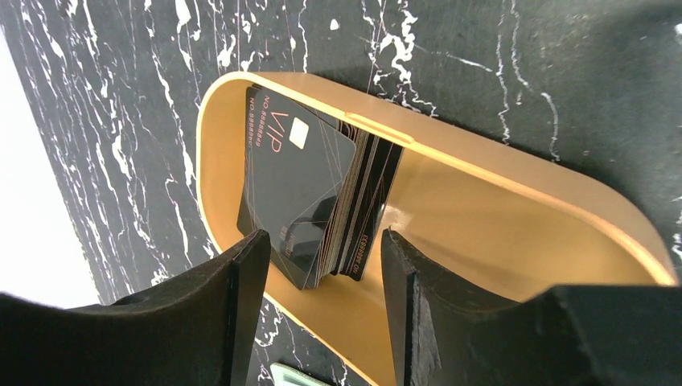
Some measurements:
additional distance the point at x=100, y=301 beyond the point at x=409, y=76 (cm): 42
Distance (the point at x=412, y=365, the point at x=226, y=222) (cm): 13
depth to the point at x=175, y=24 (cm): 22
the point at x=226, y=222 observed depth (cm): 19
